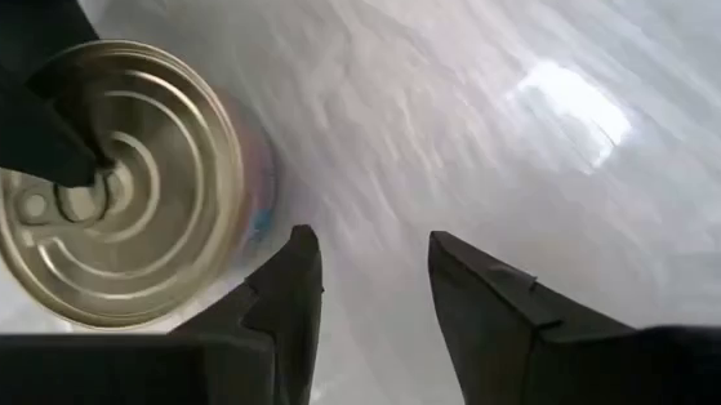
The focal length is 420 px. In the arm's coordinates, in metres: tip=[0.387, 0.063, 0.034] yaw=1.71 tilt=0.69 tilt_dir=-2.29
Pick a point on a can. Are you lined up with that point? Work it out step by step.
Can: at (115, 245)
Where the gripper would land, going straight down: (416, 243)
Gap right in the picture ≈ -0.077 m
Gap up in the picture ≈ -0.001 m
Picture right, in the arm's axes = (cos(yaw), sin(yaw)) = (cos(1.71), sin(1.71)) = (-0.139, 0.990)
Picture up, in the arm's axes = (-sin(yaw), cos(yaw)) = (-0.990, -0.139)
Move = gap right · picture right + gap up · picture up = -0.077 · (-0.139, 0.990) + (-0.001) · (-0.990, -0.139) = (0.012, -0.076) m
Target = tip + move = (0.387, 0.063) + (0.012, -0.076) = (0.399, -0.013) m
Distance to move = √(0.012² + (-0.076)²) = 0.077 m
Lined up (within 0.02 m)? 0.077 ≥ 0.02, so no
